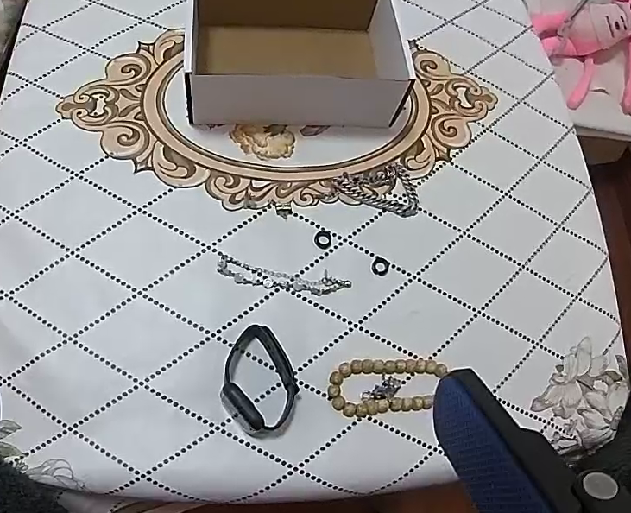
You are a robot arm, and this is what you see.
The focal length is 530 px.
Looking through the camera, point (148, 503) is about 35cm away.
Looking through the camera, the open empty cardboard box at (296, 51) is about 47cm away.
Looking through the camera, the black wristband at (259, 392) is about 37cm away.
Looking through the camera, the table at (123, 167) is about 41cm away.
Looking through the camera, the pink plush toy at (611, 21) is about 82cm away.
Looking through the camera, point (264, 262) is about 40cm away.
